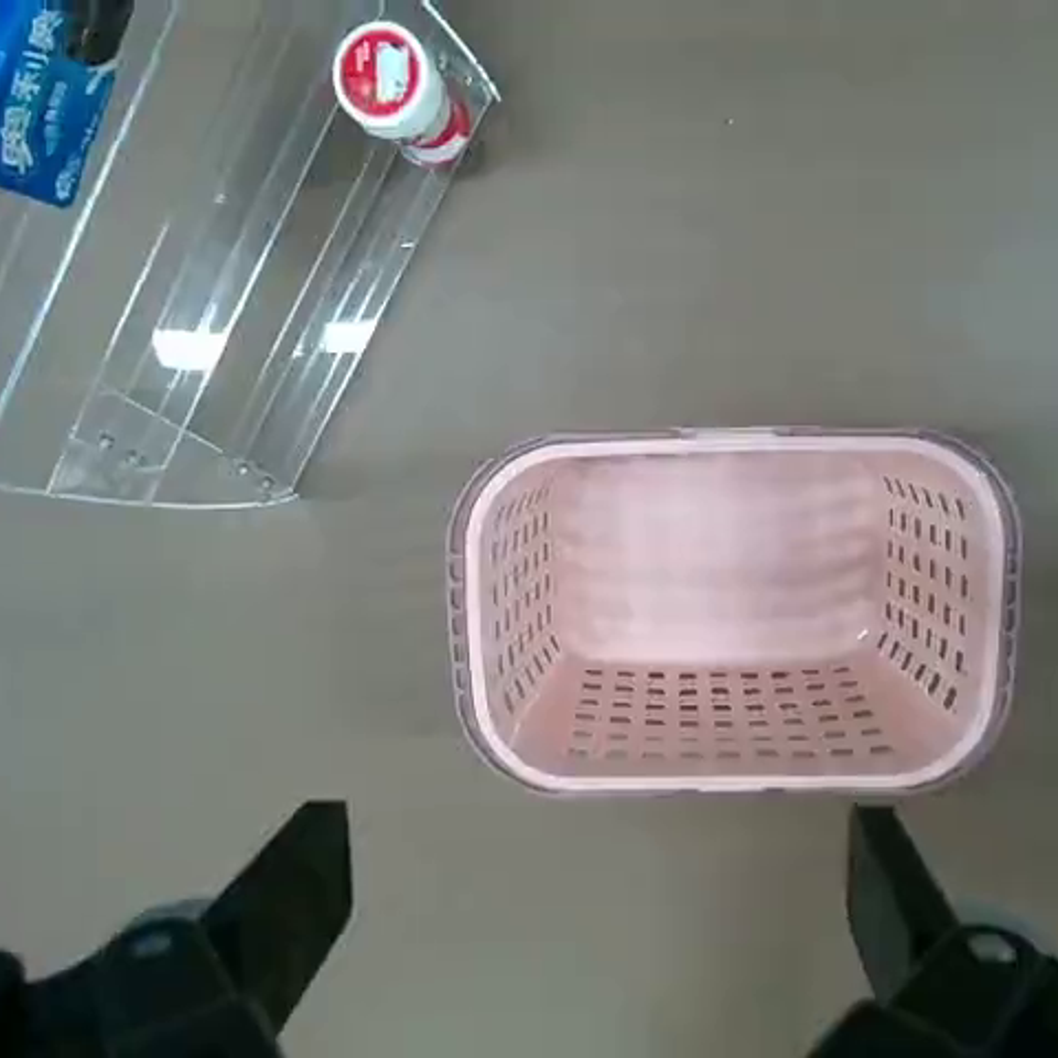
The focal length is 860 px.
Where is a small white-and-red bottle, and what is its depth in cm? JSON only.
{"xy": [397, 91], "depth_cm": 46.3}
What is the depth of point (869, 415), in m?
0.606
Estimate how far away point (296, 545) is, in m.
0.630
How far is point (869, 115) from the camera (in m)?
0.570
